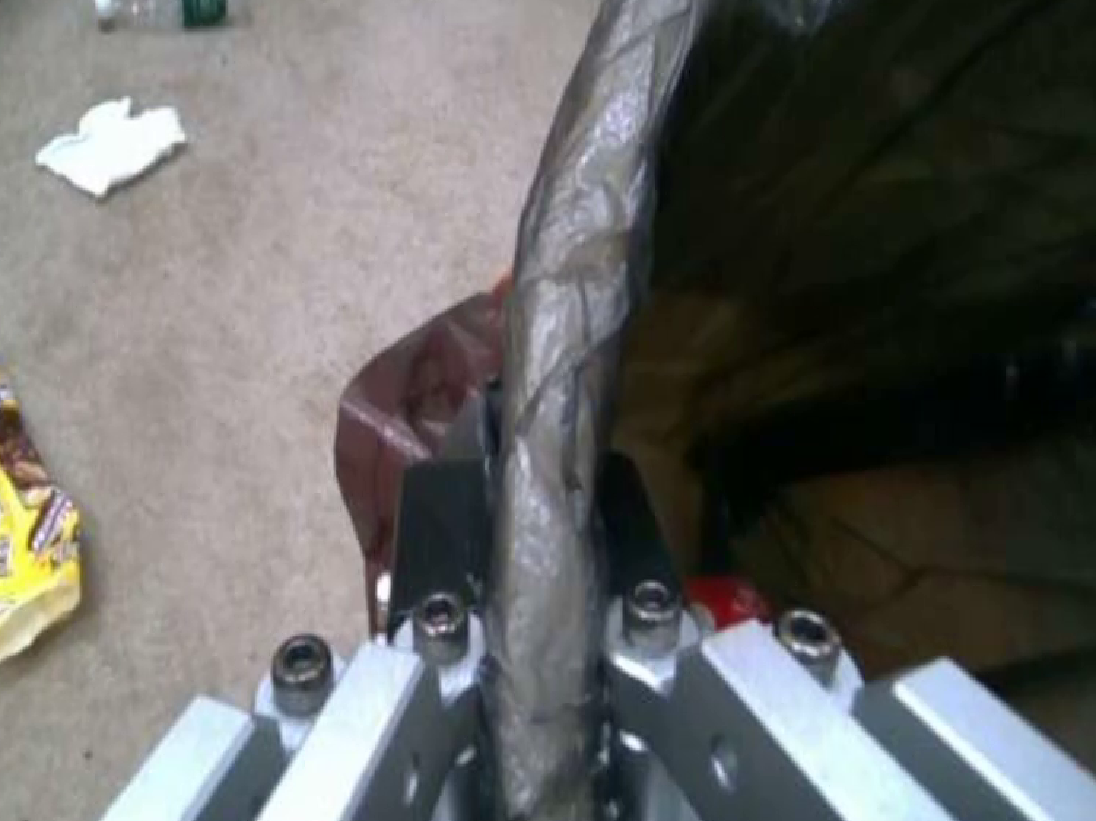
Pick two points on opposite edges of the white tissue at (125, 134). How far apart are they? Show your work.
Real span: about 11.9 cm
Opposite edges: (63, 176), (167, 107)
Span in pixels = sqrt((167 - 63)^2 + (176 - 107)^2) = 125 px
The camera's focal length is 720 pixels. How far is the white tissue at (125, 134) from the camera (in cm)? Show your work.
Depth = focal length * real span / span in pixels = 720 * 11.9 / 125 = 68.5 cm
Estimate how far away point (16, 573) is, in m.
0.414
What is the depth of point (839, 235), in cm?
17.6
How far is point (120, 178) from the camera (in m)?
0.658
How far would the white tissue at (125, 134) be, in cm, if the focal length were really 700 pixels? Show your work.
Depth = focal length * real span / span in pixels = 700 * 11.9 / 125 = 66.6 cm
